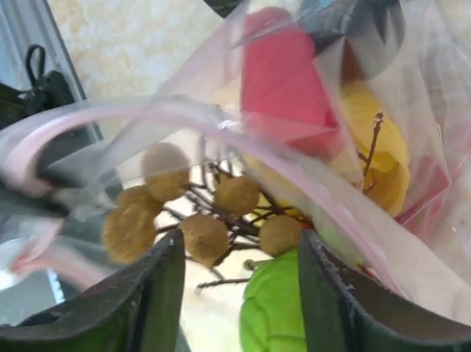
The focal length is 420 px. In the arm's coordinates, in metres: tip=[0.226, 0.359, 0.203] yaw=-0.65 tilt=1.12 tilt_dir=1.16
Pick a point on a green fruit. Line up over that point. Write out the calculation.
Green fruit: pixel (271, 319)
Where the gripper would land: (285, 243)
Error right in the image ~ 0.000 m
Error up in the image ~ -0.031 m
Image right, in the arm's axes = (cos(yaw), sin(yaw)) = (cos(-0.65), sin(-0.65)) = (0.796, -0.605)
Image up, in the arm's axes = (-sin(yaw), cos(yaw)) = (0.605, 0.796)
Move = error right * image right + error up * image up = 0.000 * (0.796, -0.605) + (-0.031) * (0.605, 0.796) = (-0.019, -0.025) m
Target = tip + move = (0.226, 0.359) + (-0.019, -0.025) = (0.207, 0.334) m
Distance to move = sqrt((-0.019)**2 + (-0.025)**2) = 0.031 m
Lined up to begin with (within 0.02 m)? 0.031 >= 0.02, so no
